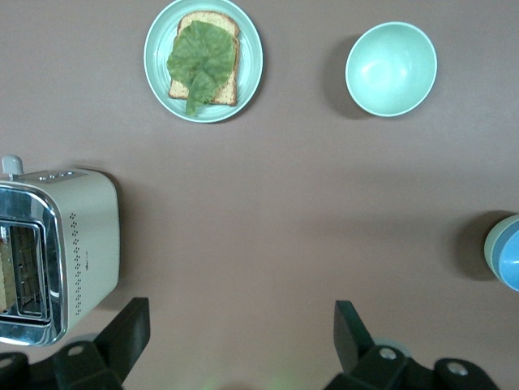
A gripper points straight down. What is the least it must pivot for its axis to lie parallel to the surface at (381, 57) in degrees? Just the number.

71

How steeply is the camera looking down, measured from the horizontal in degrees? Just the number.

78

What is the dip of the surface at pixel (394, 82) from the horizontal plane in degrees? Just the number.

10

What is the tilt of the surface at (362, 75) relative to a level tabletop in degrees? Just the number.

20

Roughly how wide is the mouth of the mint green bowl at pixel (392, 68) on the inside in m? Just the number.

0.13

